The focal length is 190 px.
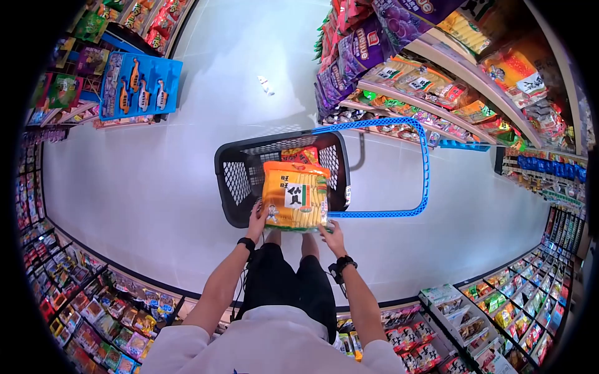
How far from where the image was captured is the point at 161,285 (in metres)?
1.205

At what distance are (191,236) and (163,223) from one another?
26.9 cm

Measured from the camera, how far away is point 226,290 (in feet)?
1.085

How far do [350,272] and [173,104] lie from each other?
4.613 feet

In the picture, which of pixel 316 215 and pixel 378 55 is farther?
pixel 316 215

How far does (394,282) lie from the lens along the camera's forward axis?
1.565m

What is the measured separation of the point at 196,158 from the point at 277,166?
2.695 ft

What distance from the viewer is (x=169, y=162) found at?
3.770ft

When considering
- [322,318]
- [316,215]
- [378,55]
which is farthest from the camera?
[316,215]

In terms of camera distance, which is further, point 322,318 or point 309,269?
point 309,269

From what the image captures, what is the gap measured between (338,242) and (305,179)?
303mm

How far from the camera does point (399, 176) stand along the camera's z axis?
122.6cm

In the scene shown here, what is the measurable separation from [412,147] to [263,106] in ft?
3.511

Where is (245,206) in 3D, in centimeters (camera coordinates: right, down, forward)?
(-34.0, 7.5, 99.2)

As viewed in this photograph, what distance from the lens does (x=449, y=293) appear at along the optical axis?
1379 mm

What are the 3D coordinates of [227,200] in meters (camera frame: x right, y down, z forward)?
(-0.366, 0.038, 0.815)

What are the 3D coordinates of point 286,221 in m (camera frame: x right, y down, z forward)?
(-0.077, 0.099, 0.659)

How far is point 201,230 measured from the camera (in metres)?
1.329

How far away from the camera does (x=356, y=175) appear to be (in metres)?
1.310

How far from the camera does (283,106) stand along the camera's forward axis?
115.2 centimetres

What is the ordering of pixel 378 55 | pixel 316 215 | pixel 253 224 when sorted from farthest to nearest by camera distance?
1. pixel 316 215
2. pixel 253 224
3. pixel 378 55

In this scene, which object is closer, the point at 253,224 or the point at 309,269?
the point at 253,224

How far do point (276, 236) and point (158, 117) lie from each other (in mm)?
1276
